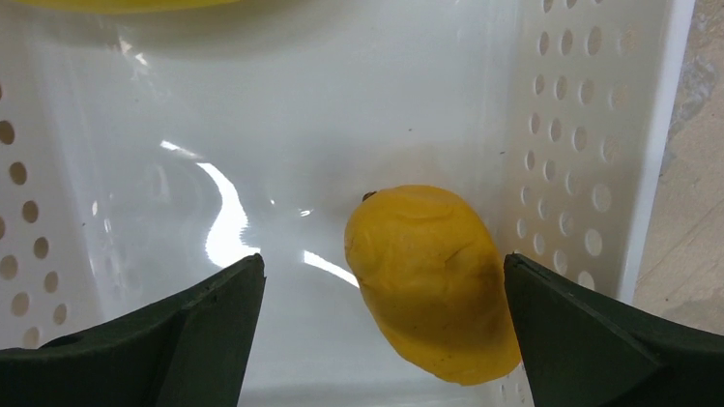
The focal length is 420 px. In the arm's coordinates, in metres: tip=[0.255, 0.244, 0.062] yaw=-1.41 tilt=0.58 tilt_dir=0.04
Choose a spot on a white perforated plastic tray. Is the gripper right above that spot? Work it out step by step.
White perforated plastic tray: at (189, 137)
Spot straight below the gripper: (384, 271)
Gap right in the picture: about -0.078 m
Gap up in the picture: about 0.043 m
Picture right, in the arm's axes = (cos(yaw), sin(yaw)) = (cos(-1.41), sin(-1.41)) = (0.160, -0.987)
Picture up, in the arm's axes = (-sin(yaw), cos(yaw)) = (0.987, 0.160)
Move = gap right * picture right + gap up * picture up = -0.078 * (0.160, -0.987) + 0.043 * (0.987, 0.160) = (0.030, 0.084) m
Goal = tip + move = (0.255, 0.244) + (0.030, 0.084) = (0.285, 0.328) m
Distance to move = sqrt(0.030^2 + 0.084^2) = 0.089 m
Lined up (within 0.02 m)? 0.089 >= 0.02, so no
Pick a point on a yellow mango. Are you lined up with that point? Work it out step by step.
Yellow mango: at (422, 256)
Spot straight below the gripper: (384, 271)
Gap right in the picture: about 0.012 m
Gap up in the picture: about 0.008 m
Picture right, in the arm's axes = (cos(yaw), sin(yaw)) = (cos(-1.41), sin(-1.41)) = (0.160, -0.987)
Picture up, in the arm's axes = (-sin(yaw), cos(yaw)) = (0.987, 0.160)
Move = gap right * picture right + gap up * picture up = 0.012 * (0.160, -0.987) + 0.008 * (0.987, 0.160) = (0.010, -0.011) m
Goal = tip + move = (0.255, 0.244) + (0.010, -0.011) = (0.265, 0.233) m
Distance to move = sqrt(0.010^2 + (-0.011)^2) = 0.015 m
Lined up (within 0.02 m)? 0.015 < 0.02, so yes
